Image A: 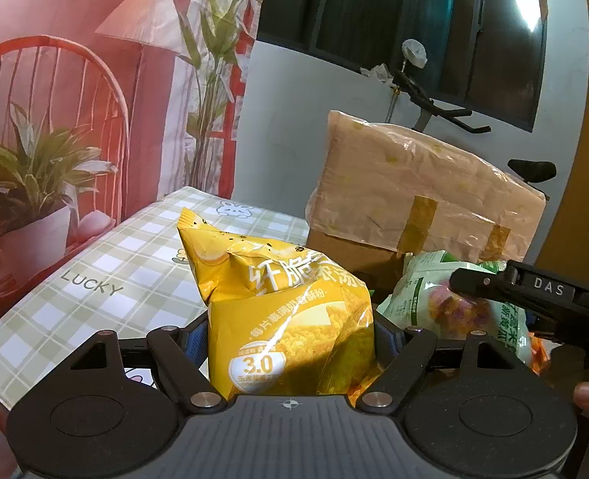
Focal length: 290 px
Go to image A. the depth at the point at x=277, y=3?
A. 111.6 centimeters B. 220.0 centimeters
A. 111.6 centimeters
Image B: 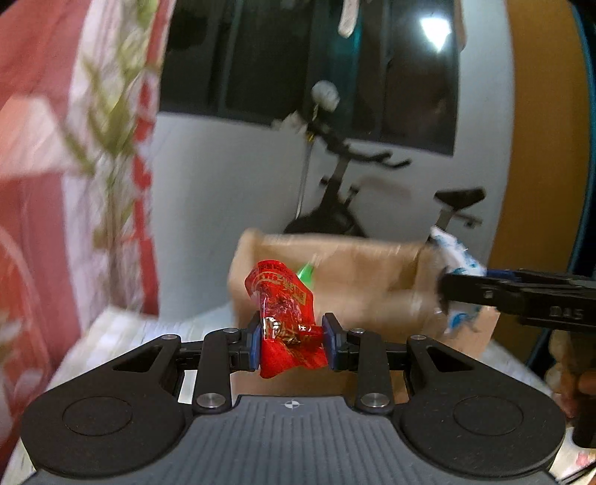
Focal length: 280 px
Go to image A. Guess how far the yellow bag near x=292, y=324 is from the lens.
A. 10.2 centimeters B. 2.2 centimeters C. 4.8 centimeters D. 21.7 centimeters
A. 10.2 centimeters
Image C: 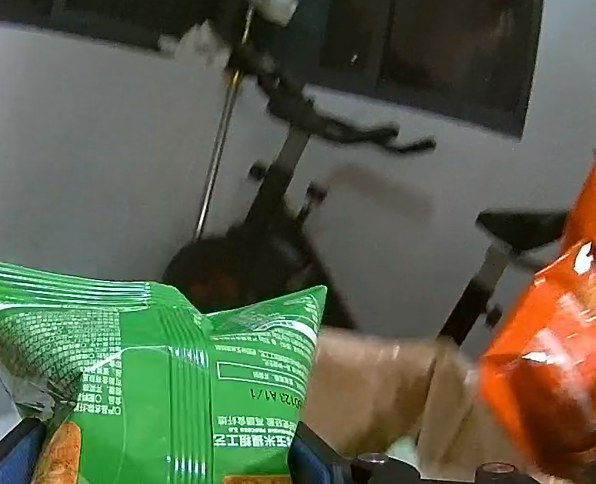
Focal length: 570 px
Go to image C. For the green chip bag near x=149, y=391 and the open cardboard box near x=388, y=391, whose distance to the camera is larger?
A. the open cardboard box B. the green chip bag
A. the open cardboard box
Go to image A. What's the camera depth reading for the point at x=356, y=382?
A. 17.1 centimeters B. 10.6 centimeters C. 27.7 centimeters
B. 10.6 centimeters
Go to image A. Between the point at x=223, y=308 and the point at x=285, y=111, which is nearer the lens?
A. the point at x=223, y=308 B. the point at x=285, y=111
A. the point at x=223, y=308
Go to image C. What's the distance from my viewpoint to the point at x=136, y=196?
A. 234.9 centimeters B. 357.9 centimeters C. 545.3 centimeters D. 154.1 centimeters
D. 154.1 centimeters
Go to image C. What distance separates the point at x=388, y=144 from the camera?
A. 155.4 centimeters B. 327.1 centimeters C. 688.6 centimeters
A. 155.4 centimeters
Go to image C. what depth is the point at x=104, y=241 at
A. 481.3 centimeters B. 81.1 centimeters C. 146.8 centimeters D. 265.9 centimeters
C. 146.8 centimeters
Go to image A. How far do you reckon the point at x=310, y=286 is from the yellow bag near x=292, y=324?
1.7 centimeters
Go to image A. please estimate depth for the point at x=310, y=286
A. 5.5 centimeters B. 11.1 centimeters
B. 11.1 centimeters
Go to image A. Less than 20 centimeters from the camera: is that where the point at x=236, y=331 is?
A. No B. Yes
B. Yes
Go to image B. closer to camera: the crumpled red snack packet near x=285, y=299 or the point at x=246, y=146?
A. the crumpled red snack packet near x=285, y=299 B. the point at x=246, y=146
A. the crumpled red snack packet near x=285, y=299
